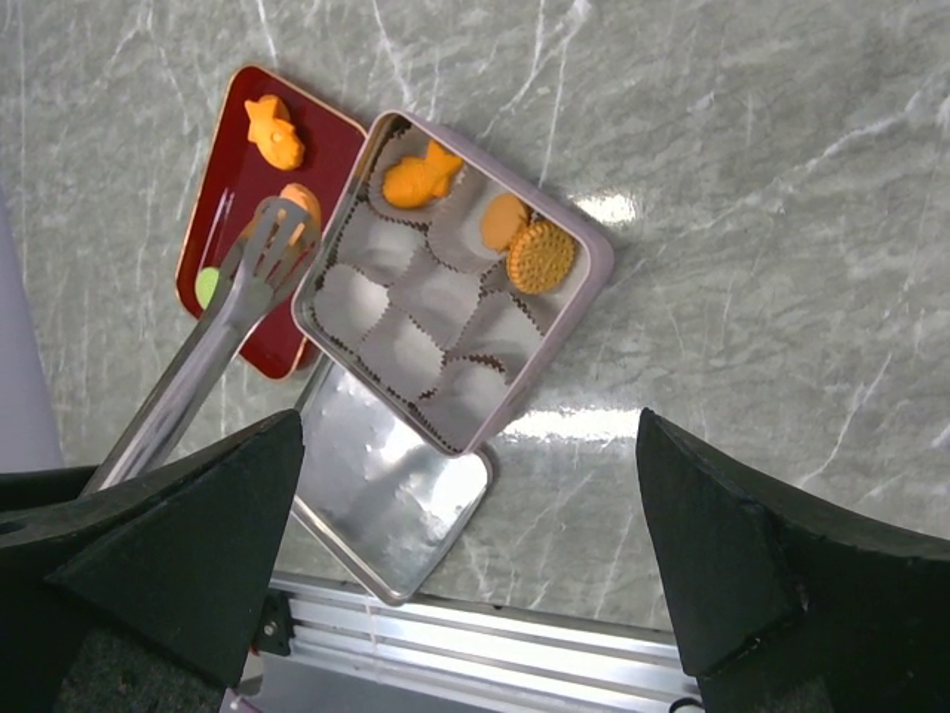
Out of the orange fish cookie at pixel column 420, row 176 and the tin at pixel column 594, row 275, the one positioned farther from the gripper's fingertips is the orange fish cookie.
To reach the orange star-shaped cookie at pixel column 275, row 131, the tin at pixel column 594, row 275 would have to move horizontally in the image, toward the left.
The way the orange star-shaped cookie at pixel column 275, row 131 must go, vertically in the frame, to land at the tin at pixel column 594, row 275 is down.
